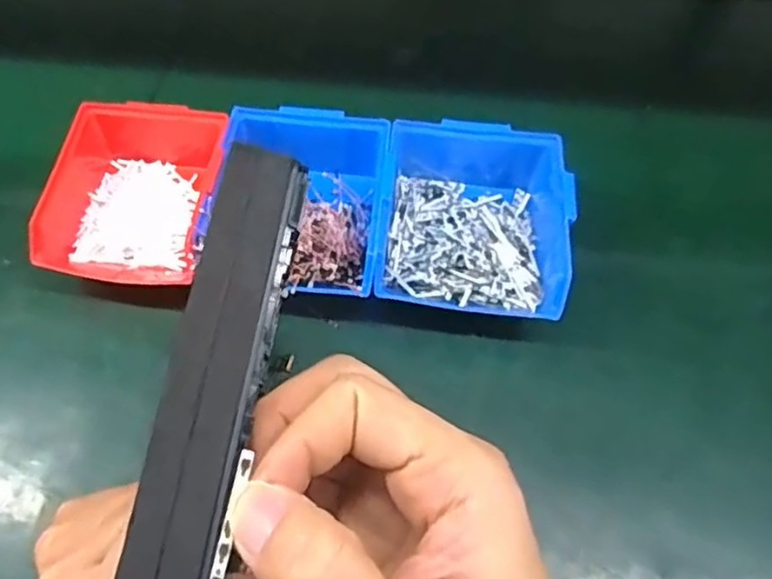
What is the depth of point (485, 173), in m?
0.441
